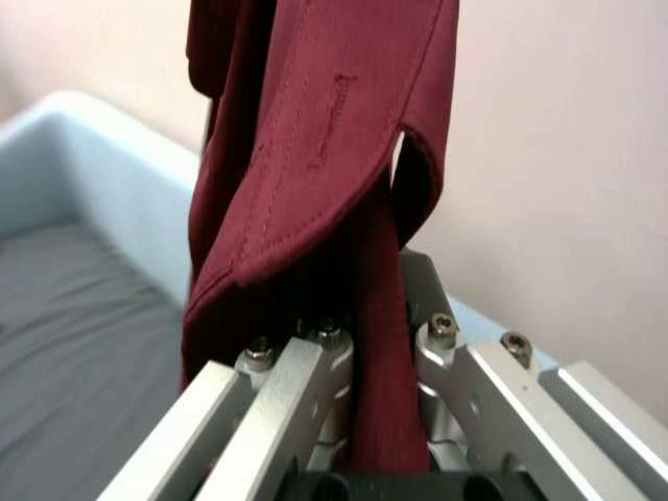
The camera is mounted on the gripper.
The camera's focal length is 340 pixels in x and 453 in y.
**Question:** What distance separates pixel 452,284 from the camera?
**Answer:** approximately 71.2 centimeters

